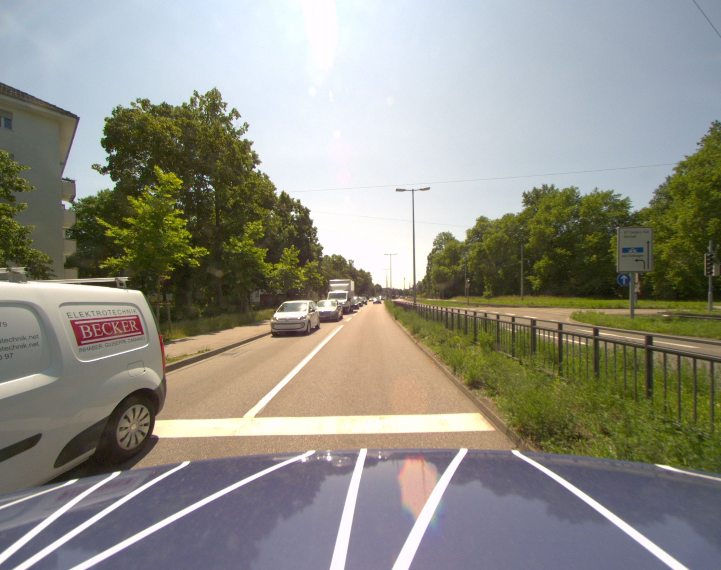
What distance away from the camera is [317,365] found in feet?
24.0

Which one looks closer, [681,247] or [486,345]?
[486,345]

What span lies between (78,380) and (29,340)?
0.46 metres

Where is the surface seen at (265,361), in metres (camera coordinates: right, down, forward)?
(-2.60, 2.10, 7.99)

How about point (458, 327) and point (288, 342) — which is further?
point (288, 342)

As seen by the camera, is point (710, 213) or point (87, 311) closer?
point (87, 311)

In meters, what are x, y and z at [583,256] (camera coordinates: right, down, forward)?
(42.72, -5.25, 56.39)

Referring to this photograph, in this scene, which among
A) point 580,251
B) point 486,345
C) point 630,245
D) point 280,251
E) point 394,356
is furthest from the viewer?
point 580,251

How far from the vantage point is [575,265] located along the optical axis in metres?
57.0

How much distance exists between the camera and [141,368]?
10.4 feet

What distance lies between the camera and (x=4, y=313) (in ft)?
7.09

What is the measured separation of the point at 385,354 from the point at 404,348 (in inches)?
44.5

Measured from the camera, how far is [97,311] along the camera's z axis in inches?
114

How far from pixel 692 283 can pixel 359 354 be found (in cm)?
4941

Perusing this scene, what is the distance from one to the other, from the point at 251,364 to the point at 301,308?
634cm

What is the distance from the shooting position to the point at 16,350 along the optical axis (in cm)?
213

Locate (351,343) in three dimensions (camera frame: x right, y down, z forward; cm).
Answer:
(-31, 212, 1046)

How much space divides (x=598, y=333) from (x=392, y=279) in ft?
126

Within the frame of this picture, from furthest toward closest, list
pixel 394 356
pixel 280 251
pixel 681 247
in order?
pixel 681 247
pixel 280 251
pixel 394 356

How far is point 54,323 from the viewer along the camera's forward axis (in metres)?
2.45

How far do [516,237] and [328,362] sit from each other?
3193 inches

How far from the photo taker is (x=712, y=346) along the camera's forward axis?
9228mm

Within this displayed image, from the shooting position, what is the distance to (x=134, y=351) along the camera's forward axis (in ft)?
10.3
